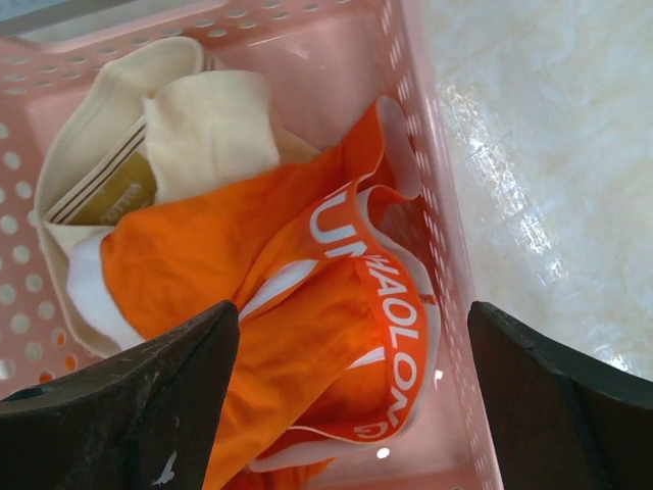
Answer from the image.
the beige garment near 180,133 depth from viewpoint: 0.196 m
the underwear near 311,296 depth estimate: 0.200 m
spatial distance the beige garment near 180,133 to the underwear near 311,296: 0.091 m
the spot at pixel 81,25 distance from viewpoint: 0.169 m
